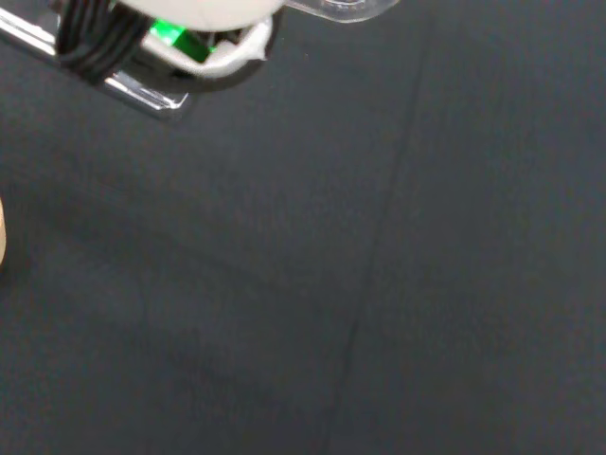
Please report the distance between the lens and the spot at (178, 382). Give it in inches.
12 inches
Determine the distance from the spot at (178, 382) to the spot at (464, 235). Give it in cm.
24 centimetres
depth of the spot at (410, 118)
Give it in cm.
47 centimetres
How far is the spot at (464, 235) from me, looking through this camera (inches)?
17 inches
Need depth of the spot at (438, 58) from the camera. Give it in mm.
521 millimetres
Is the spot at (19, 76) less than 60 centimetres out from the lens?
yes
